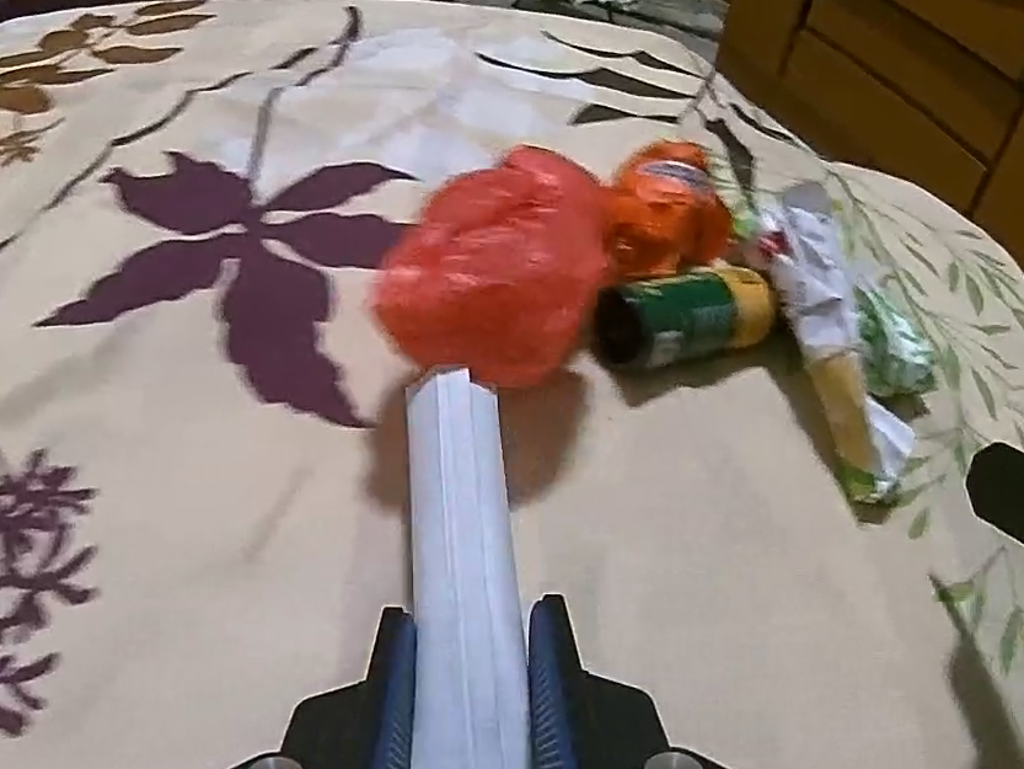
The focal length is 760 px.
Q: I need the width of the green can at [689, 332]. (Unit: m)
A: My estimate is 0.023 m.
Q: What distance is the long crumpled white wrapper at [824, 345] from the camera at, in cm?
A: 18.5 cm or so.
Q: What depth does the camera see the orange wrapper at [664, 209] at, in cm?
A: The camera is 20.3 cm from the orange wrapper at [664, 209].
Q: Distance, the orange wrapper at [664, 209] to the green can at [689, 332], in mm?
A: ~40 mm
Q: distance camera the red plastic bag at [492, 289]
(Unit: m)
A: Around 0.149 m.
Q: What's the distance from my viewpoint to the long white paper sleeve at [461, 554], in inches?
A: 5.0 in from the camera.
